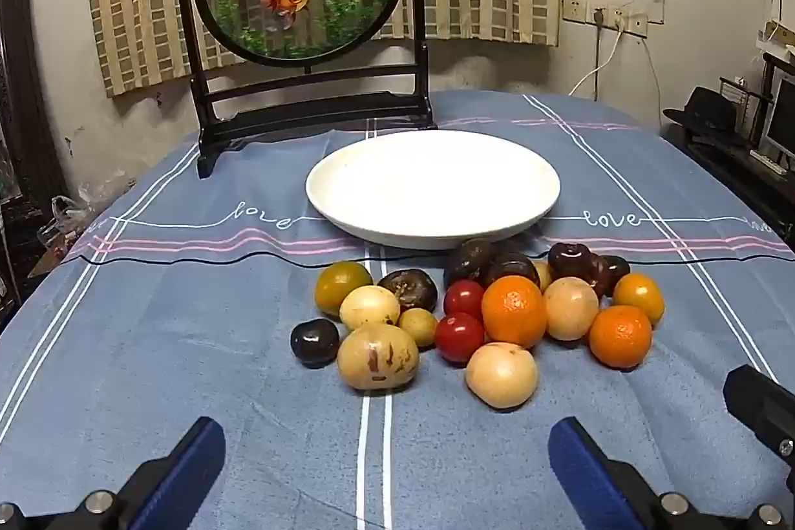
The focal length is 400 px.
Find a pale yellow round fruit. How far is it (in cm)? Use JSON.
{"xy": [501, 375], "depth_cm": 20.9}
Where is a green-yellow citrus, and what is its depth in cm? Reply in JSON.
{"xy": [343, 288], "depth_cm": 26.9}
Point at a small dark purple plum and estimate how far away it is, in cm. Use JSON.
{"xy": [315, 342], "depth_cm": 24.5}
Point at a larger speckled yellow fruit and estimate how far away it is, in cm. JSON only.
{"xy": [377, 356], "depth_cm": 21.0}
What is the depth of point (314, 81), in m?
0.523
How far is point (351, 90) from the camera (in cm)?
111.7
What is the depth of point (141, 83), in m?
0.953
